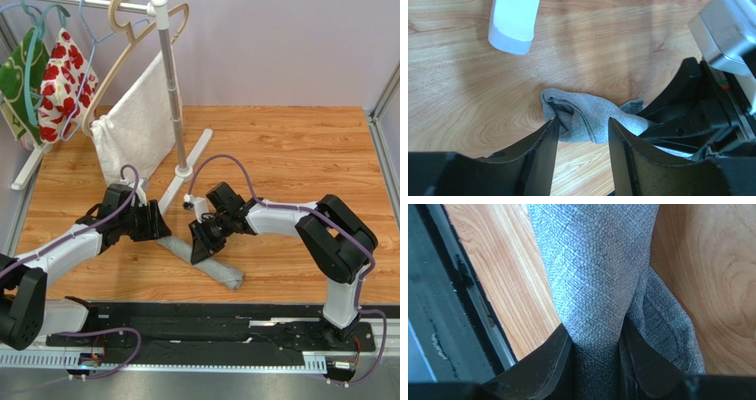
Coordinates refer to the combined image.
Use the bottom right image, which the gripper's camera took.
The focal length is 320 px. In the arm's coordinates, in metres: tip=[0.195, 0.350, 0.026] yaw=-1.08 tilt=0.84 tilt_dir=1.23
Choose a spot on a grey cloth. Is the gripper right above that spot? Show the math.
Grey cloth: pixel (604, 220)
Spot straight below the gripper: (611, 315)
Offset right in the image ≈ 0.024 m, after correcting for the viewing angle (in raw pixels, the point is left of the landing spot)
Offset up in the image ≈ 0.051 m
Image right, in the arm's axes = (cos(yaw), sin(yaw)) = (cos(-1.08), sin(-1.08)) = (0.471, -0.882)
Image up, in the arm's axes = (-sin(yaw), cos(yaw)) = (0.882, 0.471)
Move = offset right × image right + offset up × image up = 0.024 × (0.471, -0.882) + 0.051 × (0.882, 0.471) = (0.056, 0.003) m
New position = tip + move = (0.195, 0.350) + (0.056, 0.003) = (0.251, 0.353) m
Length of the move = √(0.056² + 0.003²) = 0.056 m
Lined up (within 0.02 m)? 0.056 ≥ 0.02, so no
